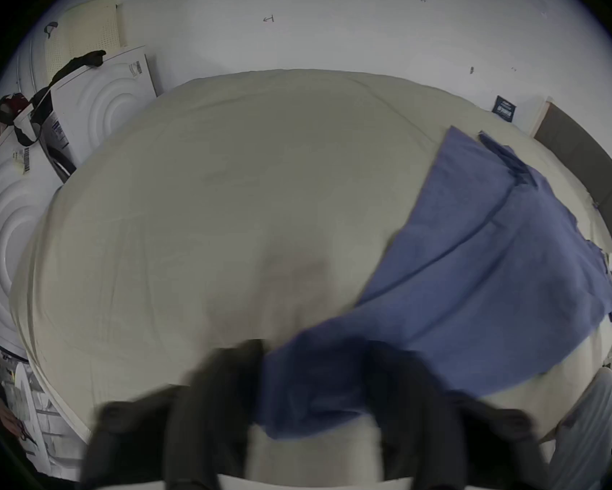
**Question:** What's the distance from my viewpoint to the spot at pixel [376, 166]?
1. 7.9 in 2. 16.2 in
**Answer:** 1

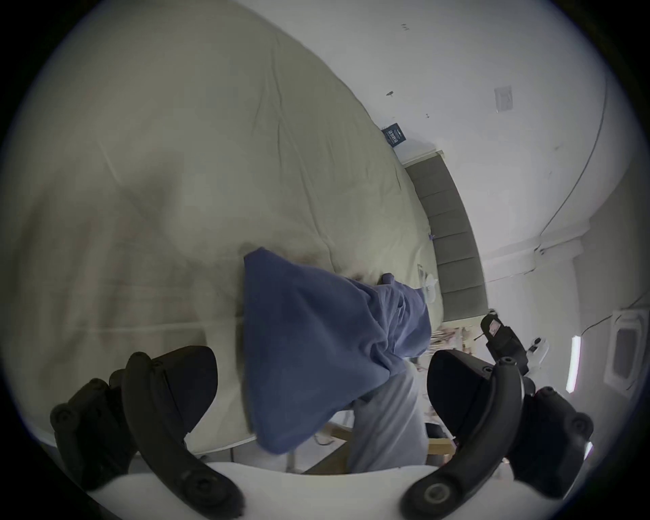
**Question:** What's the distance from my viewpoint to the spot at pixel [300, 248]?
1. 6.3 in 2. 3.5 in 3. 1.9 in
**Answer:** 1

